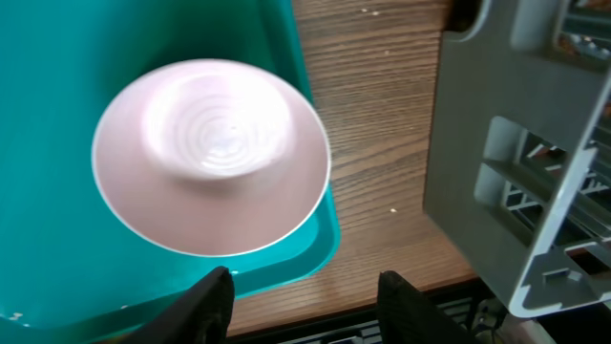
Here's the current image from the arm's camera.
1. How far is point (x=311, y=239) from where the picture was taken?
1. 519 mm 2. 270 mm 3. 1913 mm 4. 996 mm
2
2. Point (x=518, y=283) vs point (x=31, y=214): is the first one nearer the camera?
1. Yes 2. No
1
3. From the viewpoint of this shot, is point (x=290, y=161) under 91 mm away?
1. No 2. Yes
1
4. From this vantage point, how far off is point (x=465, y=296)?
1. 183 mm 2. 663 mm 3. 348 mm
3
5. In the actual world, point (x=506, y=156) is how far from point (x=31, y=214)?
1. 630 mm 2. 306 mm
2
